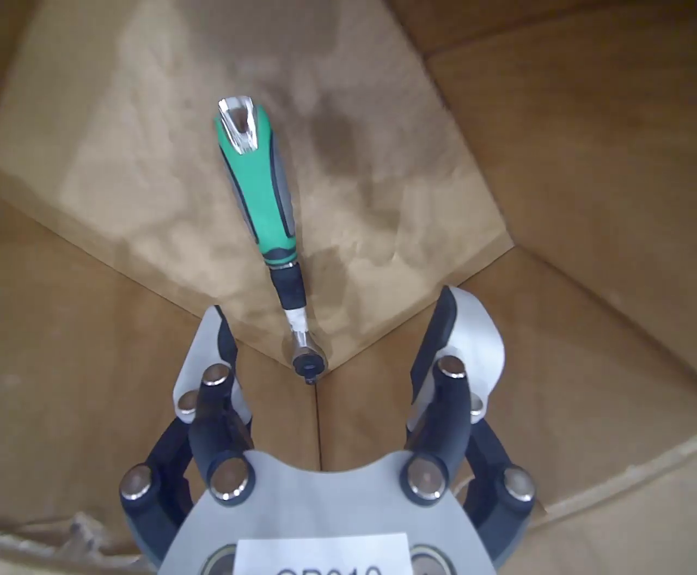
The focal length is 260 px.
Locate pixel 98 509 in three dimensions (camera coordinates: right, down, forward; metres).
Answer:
(-0.102, 0.093, 0.100)

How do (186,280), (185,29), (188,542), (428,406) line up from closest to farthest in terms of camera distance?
(188,542), (428,406), (185,29), (186,280)

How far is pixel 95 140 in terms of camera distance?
0.130m

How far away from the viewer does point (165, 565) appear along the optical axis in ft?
0.148

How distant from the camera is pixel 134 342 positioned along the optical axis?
0.153 metres

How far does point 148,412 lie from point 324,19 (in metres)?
0.218

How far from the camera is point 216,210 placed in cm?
16.0

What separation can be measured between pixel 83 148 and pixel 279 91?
0.362 feet

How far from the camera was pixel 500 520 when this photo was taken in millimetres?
62

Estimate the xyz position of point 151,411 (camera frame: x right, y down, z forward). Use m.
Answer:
(-0.104, 0.068, 0.141)

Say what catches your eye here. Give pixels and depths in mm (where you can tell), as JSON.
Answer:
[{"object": "box", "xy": [545, 162]}, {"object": "ratchet wrench", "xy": [260, 196], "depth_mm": 136}]

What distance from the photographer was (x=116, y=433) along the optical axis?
0.123m

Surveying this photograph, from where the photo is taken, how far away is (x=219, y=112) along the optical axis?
118mm

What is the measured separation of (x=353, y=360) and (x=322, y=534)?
0.646 ft

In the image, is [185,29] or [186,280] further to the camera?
[186,280]

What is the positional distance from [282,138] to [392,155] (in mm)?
63

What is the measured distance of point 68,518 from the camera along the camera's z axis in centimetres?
9.1

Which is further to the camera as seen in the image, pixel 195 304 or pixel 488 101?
pixel 195 304
